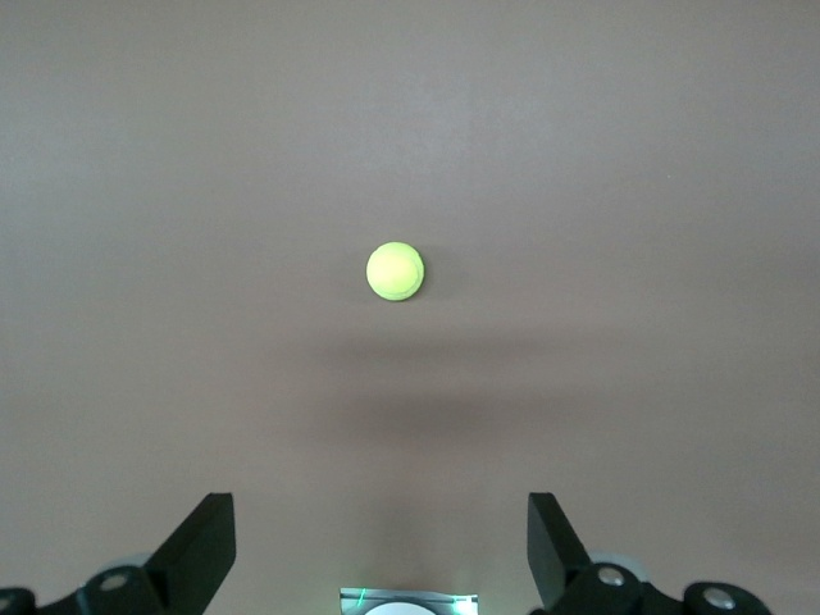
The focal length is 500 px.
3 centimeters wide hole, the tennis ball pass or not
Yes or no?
No
